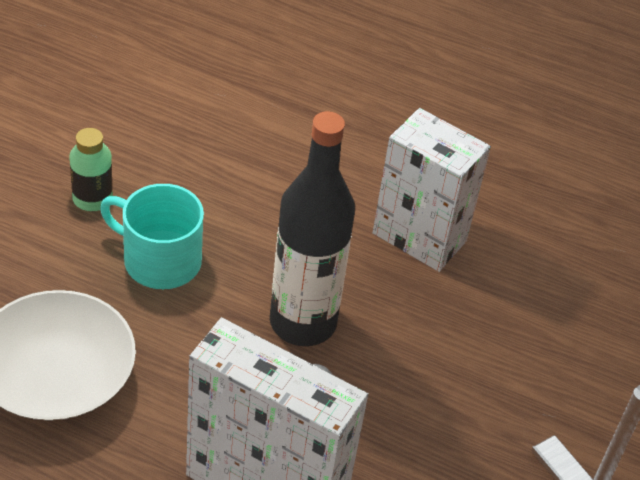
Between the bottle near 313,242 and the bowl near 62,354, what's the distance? The distance separating the bottle near 313,242 and the bowl near 62,354 is roughly 0.31 meters.
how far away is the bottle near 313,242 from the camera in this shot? The camera is separated from the bottle near 313,242 by 1.33 meters.
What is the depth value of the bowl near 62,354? The camera's distance to the bowl near 62,354 comes out to 1.42 meters.
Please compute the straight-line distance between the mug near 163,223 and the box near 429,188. The distance of the mug near 163,223 from the box near 429,188 is about 0.31 meters.
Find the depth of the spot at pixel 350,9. The camera's distance to the spot at pixel 350,9 comes out to 1.86 meters.
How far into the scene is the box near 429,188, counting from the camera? The z-distance from the camera to the box near 429,188 is 1.47 meters.
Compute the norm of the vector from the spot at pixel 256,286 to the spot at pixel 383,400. The spot at pixel 383,400 lies at a distance from the spot at pixel 256,286 of about 0.20 meters.
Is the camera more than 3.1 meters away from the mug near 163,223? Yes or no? No
